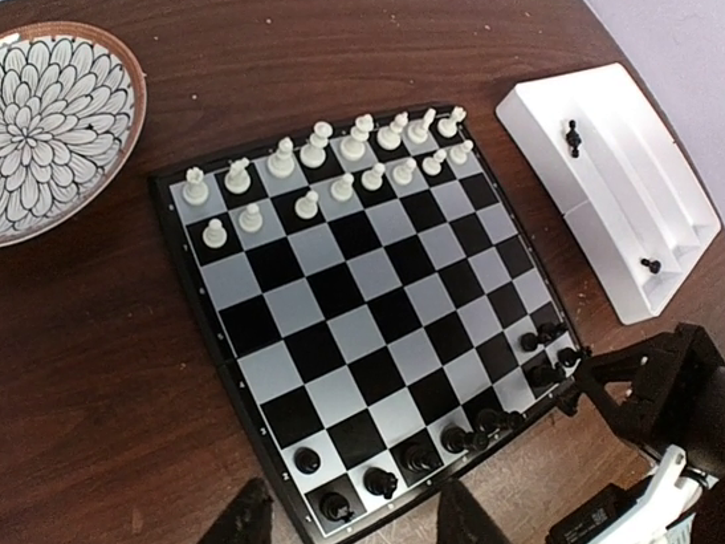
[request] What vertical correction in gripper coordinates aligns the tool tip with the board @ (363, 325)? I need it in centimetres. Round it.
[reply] 7 cm down
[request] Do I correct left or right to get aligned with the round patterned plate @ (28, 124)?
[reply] Left
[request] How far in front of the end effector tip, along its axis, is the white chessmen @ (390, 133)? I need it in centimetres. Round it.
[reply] Approximately 30 cm
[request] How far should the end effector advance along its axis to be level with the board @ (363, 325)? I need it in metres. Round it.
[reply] Approximately 0.20 m
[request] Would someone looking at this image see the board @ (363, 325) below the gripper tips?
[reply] No
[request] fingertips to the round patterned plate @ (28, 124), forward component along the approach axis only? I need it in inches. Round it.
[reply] Approximately 9 in
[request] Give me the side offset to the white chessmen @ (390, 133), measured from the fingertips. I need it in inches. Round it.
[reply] 1 in right
